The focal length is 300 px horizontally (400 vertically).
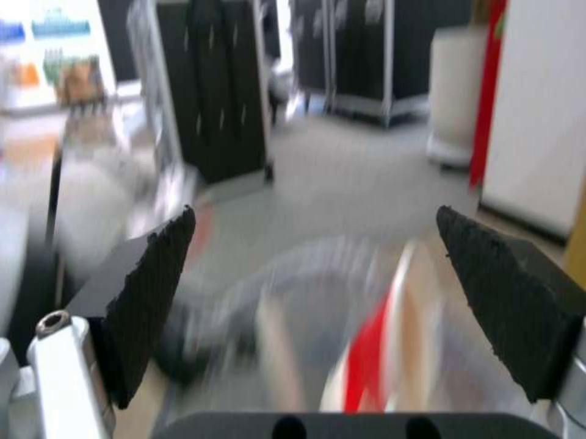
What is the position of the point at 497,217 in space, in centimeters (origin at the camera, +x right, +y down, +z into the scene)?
(69.2, 0.2, 99.4)

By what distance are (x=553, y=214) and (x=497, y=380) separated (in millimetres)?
509

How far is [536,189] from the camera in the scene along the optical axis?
87.3cm

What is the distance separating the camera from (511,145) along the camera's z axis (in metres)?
0.92

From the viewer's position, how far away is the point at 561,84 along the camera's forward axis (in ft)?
2.55

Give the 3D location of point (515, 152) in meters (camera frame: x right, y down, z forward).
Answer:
(0.689, -0.151, 0.909)

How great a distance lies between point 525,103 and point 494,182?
0.21 metres

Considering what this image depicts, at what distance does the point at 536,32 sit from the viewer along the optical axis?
0.81m

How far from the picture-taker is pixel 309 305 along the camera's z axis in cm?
80.0

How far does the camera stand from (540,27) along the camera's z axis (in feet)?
2.62

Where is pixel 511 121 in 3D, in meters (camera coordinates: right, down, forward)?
(0.674, -0.222, 0.906)

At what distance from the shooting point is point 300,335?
71.7 cm

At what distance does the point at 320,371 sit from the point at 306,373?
0.100 ft

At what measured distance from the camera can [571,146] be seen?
0.78 metres

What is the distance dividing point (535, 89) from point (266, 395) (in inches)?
37.57

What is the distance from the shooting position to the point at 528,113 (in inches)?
33.85
